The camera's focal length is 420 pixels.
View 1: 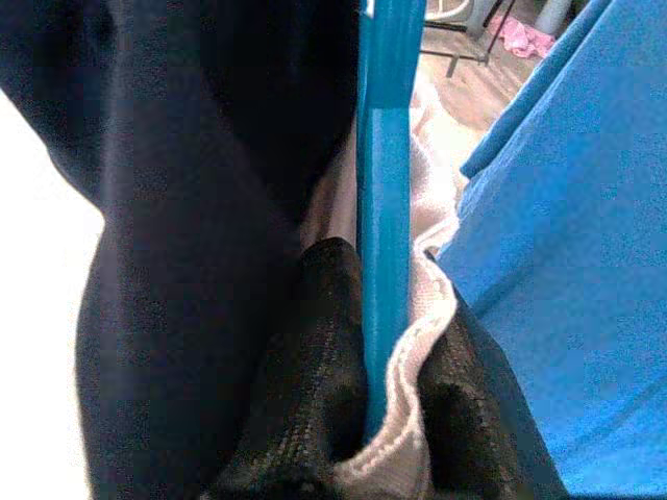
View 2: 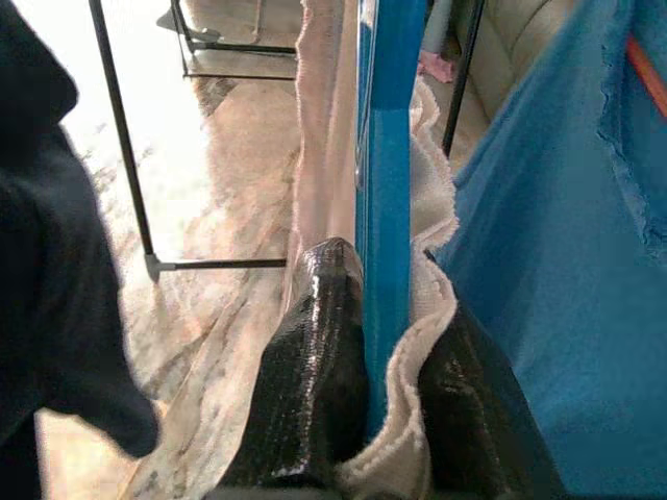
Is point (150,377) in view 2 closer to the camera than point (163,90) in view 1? no
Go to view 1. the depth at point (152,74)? about 6.6 centimeters
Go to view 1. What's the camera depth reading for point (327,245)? about 8.0 centimeters
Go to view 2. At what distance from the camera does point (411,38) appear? about 6.4 centimeters
